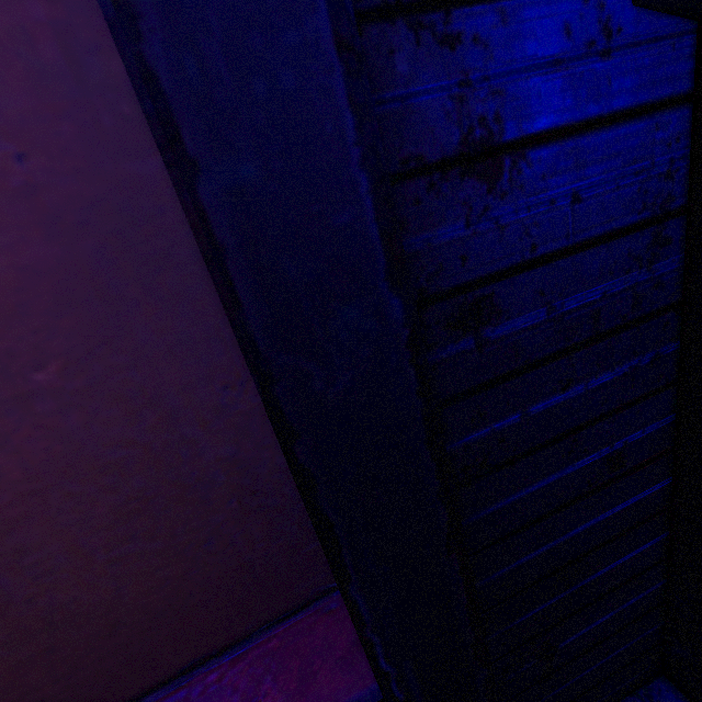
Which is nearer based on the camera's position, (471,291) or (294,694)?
(471,291)

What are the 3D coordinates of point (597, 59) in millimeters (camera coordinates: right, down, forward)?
(719, -850, 1024)

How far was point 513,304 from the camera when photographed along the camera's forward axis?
1165 millimetres

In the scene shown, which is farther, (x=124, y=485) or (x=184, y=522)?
(x=184, y=522)

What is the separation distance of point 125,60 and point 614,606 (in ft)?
9.29

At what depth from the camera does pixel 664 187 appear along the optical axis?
1.22 metres

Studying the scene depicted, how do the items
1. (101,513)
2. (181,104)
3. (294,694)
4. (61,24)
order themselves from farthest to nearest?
(294,694), (101,513), (61,24), (181,104)

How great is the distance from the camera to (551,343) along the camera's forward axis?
126 cm

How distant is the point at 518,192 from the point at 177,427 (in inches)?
61.1

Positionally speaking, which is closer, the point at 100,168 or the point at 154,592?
the point at 100,168

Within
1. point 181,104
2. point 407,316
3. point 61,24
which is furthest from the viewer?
point 61,24

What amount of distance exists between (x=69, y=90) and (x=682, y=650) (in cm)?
389

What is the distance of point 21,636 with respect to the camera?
4.93 ft

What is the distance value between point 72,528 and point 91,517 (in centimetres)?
8

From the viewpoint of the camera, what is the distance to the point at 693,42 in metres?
1.10

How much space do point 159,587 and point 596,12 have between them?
2697 millimetres

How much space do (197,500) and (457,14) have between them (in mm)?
1961

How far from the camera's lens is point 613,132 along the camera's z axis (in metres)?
1.10

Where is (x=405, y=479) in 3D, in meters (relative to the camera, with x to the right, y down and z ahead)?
(0.15, 0.35, 0.96)

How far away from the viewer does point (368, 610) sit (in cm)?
105

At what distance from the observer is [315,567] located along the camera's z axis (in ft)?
6.36

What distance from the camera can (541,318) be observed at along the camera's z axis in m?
1.21

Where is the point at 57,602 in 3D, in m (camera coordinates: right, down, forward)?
(-1.27, 1.09, 1.52)
